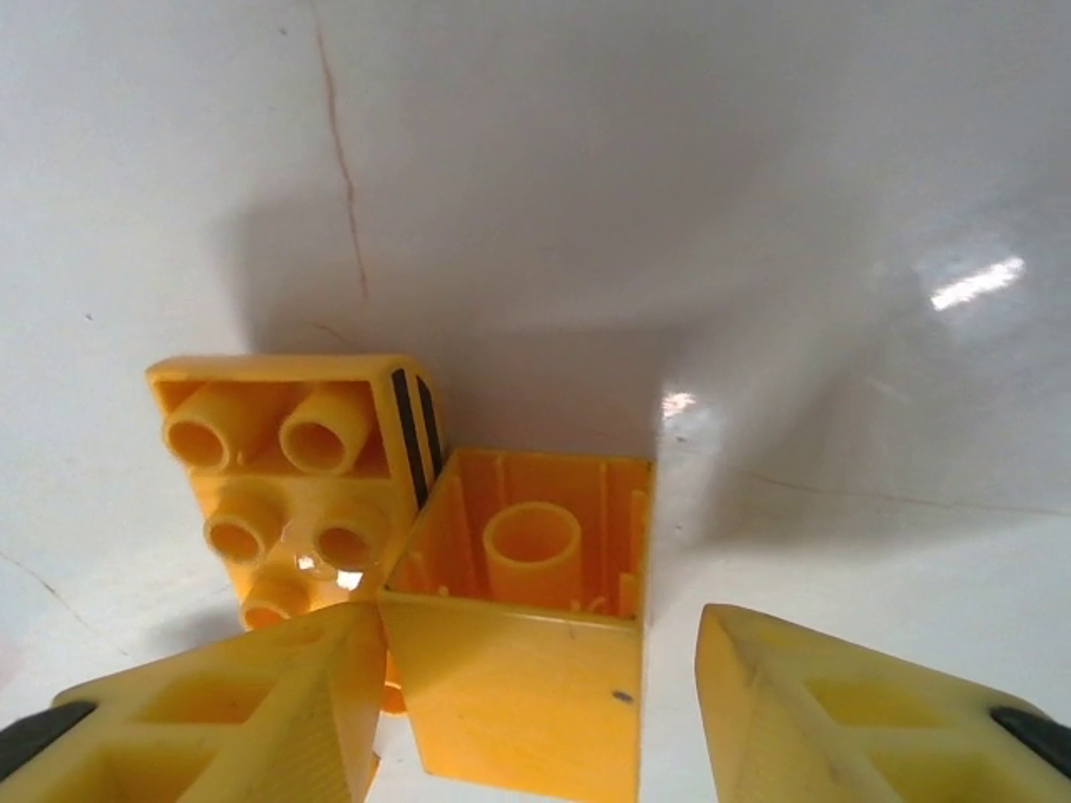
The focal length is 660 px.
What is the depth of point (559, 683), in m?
0.081
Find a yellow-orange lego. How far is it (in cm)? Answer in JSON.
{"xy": [511, 598], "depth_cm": 8.3}
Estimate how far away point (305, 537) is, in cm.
9.1
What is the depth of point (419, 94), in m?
0.077
